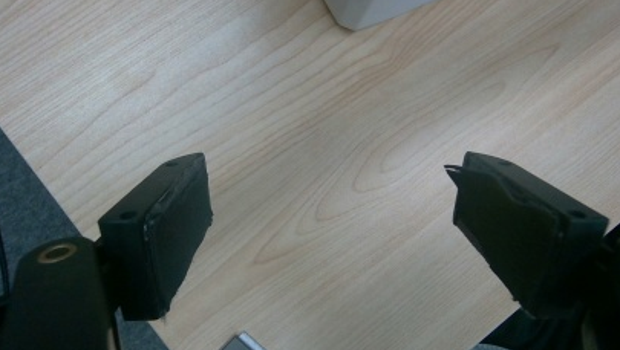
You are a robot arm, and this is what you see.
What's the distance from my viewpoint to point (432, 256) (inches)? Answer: 8 in
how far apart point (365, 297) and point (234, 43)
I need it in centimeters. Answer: 18 cm
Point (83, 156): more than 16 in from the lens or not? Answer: no
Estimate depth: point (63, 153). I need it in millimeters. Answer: 192 mm
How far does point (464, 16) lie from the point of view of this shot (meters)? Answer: 0.22 m
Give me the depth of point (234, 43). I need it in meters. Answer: 0.21 m
